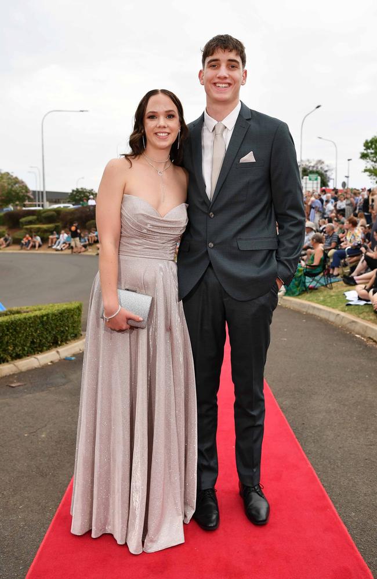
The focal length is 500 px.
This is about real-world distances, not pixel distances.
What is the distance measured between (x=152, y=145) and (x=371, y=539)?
2.38 meters

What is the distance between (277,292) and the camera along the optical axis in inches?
110

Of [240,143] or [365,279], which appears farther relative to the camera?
[365,279]

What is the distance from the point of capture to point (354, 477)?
131 inches

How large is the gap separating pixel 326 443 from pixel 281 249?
1918 mm

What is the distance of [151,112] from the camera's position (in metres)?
2.60

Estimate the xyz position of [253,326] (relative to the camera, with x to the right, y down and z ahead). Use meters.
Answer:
(0.34, 0.20, 2.66)

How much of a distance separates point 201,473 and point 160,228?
4.66 ft

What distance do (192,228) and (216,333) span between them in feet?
1.92

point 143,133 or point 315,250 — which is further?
point 315,250

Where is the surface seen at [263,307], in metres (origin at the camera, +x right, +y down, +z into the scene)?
(0.39, 0.09, 2.65)

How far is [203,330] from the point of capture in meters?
2.72

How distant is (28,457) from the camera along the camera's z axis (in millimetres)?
3693

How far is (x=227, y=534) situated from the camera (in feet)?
8.66

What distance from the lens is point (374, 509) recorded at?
9.69 ft

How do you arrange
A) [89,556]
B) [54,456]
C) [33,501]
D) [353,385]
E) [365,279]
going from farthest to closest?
[365,279], [353,385], [54,456], [33,501], [89,556]

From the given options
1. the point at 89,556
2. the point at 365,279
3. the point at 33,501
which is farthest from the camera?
the point at 365,279

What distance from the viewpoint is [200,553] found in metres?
2.49

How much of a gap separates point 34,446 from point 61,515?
1.11 m

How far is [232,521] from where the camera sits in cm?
277

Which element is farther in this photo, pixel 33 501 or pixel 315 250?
pixel 315 250

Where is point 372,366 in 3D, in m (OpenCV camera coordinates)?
(2.15, 0.90, 5.89)

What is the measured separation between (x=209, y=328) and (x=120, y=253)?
62cm
